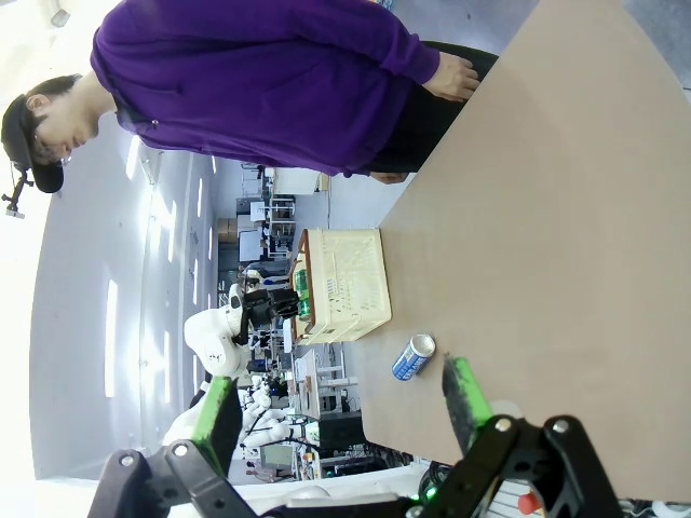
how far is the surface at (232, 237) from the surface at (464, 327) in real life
~453 cm
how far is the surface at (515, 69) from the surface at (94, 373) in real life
~339 cm
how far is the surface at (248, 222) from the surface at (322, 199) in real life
~99 cm
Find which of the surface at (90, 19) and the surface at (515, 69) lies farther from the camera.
The surface at (90, 19)
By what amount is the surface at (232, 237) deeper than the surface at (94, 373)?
~217 cm
